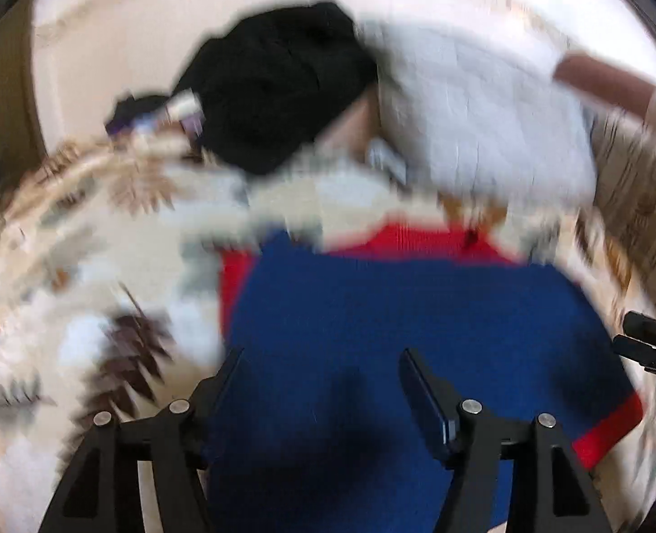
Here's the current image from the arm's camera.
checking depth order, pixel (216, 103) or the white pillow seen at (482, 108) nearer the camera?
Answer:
the white pillow seen at (482, 108)
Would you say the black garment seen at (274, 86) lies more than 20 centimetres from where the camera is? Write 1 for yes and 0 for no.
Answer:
1
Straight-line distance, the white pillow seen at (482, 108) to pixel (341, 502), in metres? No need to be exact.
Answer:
around 0.52 metres
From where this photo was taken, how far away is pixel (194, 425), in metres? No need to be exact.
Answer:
around 0.07 metres
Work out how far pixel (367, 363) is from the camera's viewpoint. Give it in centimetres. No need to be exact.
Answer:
around 16 centimetres
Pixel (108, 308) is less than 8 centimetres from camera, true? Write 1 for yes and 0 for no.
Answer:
0
